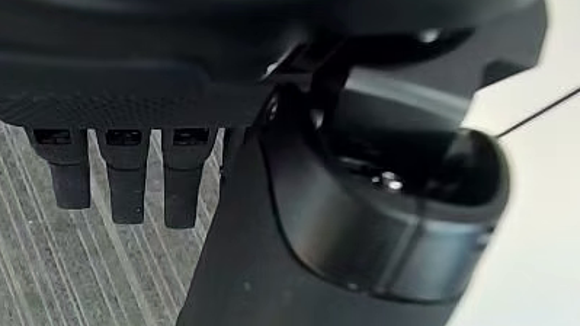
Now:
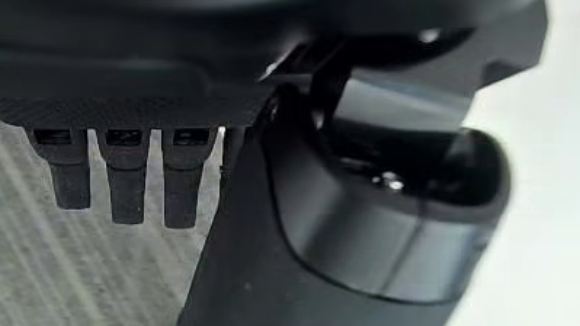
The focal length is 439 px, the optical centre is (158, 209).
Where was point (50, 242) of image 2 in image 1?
[135, 293]
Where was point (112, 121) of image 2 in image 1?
on the gripper
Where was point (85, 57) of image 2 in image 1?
on the gripper
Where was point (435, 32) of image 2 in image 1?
on the gripper
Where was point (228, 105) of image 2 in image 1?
on the gripper
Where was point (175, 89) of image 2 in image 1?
on the gripper
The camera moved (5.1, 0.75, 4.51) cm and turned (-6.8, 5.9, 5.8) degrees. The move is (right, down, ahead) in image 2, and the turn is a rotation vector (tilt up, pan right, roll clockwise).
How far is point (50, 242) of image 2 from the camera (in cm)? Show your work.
Match in image 1: (135, 293)
Lens distortion: small
Corrected for the turn = (135, 293) rotated by (6.8, -5.9, -5.8) degrees = (96, 245)
Parallax in x = 96 - 50 = 46 px
Pixels from centre = 96 - 158 = -62 px
Depth = (focal length * move right - pixels from centre * move ahead) / parallax = (439 * 5.1 - (-62) * 4.51) / 46 = (2238.9 - (-279.62)) / 46 = 2518.52 / 46 = 54.8 cm
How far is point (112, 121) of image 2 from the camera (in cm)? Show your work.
Match in image 1: it moves with the camera, so can't triangulate
Estimated depth ~ 8.9 cm
